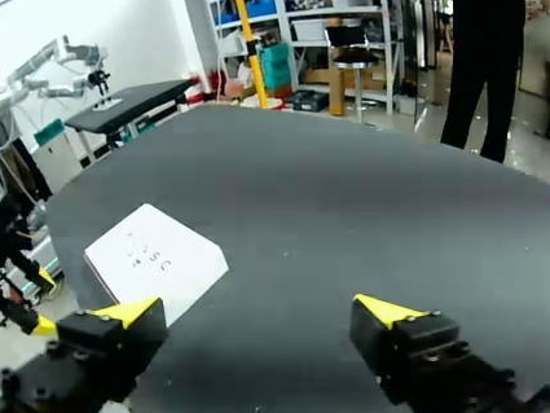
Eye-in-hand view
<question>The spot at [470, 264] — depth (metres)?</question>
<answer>Approximately 0.291 m</answer>
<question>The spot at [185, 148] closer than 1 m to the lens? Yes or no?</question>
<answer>Yes</answer>
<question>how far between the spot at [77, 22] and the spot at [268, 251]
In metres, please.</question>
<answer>Approximately 3.388 m</answer>
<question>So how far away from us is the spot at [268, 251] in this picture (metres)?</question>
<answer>Approximately 0.375 m</answer>
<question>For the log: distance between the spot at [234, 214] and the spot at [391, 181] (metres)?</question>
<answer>Approximately 0.280 m</answer>
